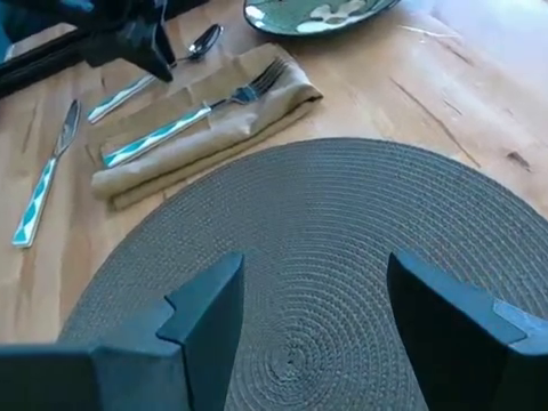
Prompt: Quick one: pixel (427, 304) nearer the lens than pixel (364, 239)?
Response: Yep

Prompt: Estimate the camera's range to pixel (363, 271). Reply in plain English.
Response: That's 9.7 inches.

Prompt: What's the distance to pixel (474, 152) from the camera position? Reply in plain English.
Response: About 10.9 inches.

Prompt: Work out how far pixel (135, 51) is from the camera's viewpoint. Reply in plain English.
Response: It's roughly 14.3 inches from the lens.

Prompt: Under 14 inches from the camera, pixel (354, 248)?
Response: Yep

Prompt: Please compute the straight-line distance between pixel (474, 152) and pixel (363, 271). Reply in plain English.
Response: They're about 5.1 inches apart.

